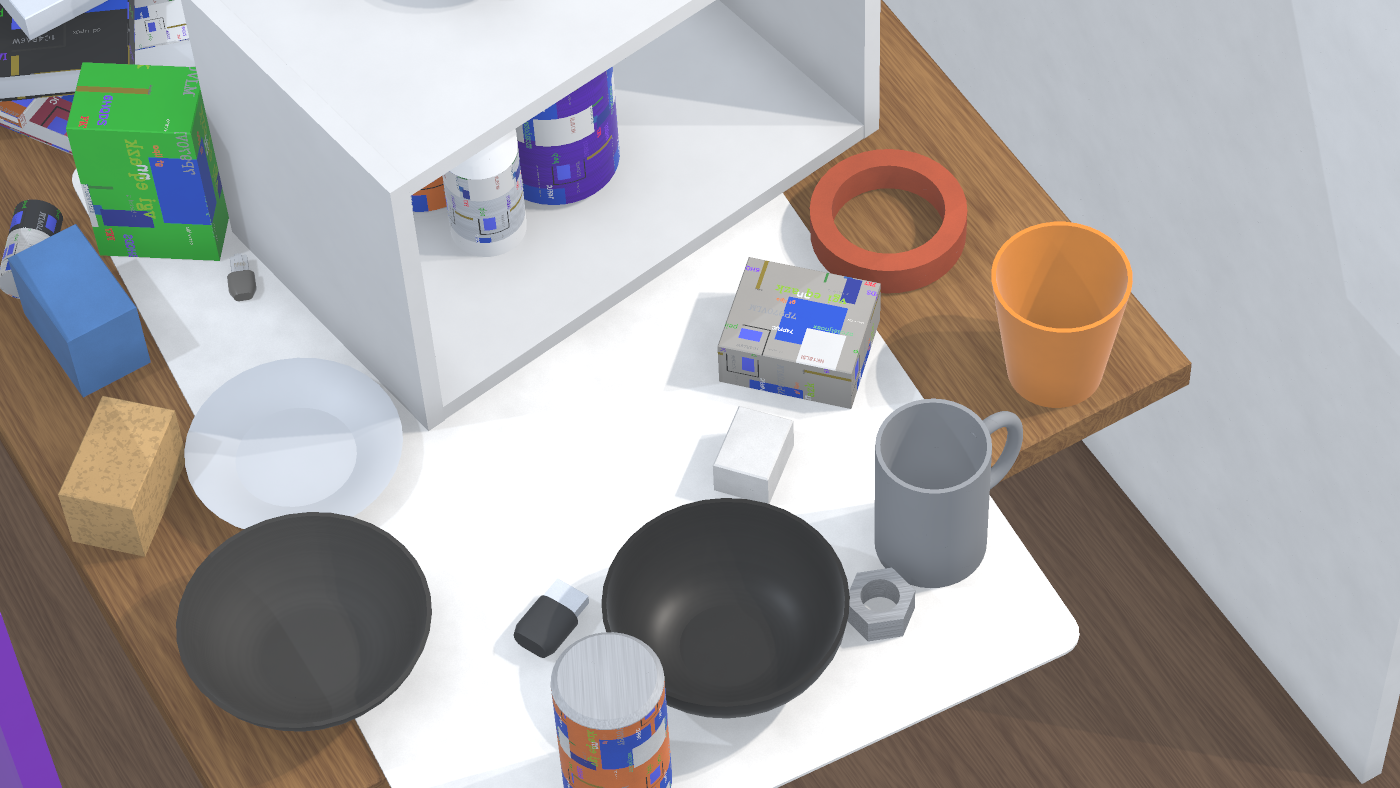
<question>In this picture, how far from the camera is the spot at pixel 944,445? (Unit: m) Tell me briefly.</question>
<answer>2.25 meters, roughly.</answer>
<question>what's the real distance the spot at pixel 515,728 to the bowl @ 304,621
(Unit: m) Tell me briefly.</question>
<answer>0.16 meters or so.</answer>
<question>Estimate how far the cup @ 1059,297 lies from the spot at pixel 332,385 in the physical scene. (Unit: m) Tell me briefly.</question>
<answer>Straight line: 0.48 meters.</answer>
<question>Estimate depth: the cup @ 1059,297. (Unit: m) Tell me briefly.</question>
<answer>About 2.35 meters from the camera.</answer>
